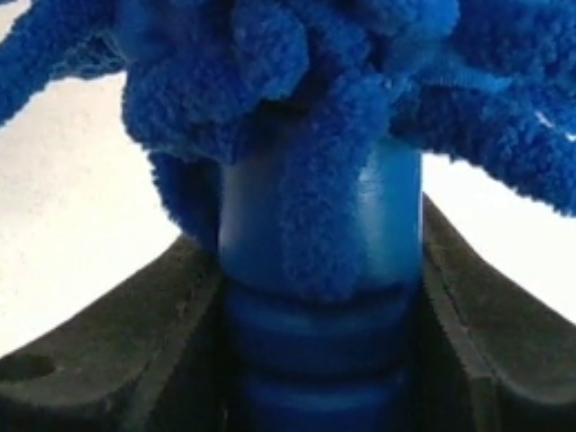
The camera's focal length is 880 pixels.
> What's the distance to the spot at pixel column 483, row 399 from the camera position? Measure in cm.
6.8 cm
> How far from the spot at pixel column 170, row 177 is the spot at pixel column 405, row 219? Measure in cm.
3.0 cm
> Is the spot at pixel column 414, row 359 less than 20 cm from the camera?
yes
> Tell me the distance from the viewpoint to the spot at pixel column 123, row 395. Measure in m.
0.067 m
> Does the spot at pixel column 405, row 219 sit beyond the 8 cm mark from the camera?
yes
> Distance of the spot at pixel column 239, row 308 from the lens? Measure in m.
0.103 m
